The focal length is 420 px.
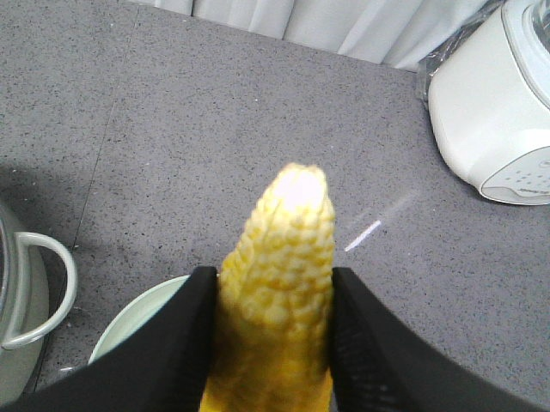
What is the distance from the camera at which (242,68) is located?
21.93 inches

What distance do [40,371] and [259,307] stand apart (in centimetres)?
33.7

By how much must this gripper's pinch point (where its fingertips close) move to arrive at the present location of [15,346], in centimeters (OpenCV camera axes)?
(-15.7, 6.3, 13.8)

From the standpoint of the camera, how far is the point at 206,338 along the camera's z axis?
0.331 feet

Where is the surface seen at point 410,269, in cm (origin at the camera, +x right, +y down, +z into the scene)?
(15.7, 8.9, 49.5)

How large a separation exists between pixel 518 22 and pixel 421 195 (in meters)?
0.220

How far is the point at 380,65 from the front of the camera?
2.058 ft

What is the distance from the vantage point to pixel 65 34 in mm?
505

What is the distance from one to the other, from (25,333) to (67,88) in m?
0.296

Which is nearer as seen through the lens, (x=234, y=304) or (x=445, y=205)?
(x=234, y=304)

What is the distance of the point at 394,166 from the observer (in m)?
0.552

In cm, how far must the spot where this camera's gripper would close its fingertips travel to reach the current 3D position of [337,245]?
36.9

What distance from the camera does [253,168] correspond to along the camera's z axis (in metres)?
0.495

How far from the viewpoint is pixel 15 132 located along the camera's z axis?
43.8cm

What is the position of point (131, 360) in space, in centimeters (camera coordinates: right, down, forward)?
(-2.4, 2.8, 7.2)

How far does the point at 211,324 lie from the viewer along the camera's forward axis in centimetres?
10.6

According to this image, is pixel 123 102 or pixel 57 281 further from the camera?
pixel 123 102

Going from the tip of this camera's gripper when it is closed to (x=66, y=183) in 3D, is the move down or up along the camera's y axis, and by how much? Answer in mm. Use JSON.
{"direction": "up", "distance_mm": 40}

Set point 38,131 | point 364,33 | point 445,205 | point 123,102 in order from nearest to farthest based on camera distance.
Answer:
point 38,131 < point 123,102 < point 445,205 < point 364,33

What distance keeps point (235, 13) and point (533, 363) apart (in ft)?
1.845

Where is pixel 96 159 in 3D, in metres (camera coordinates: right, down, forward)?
(-0.187, -0.035, 0.449)

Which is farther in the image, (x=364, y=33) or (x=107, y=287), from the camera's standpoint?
(x=364, y=33)

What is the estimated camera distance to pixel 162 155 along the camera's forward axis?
18.55 inches

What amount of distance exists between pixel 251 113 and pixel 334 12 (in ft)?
0.598

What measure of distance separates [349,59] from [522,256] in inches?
13.81

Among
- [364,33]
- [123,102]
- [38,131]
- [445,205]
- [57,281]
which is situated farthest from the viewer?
[364,33]

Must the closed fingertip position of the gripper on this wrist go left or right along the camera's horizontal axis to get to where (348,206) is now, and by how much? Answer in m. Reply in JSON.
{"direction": "right", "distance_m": 0.088}
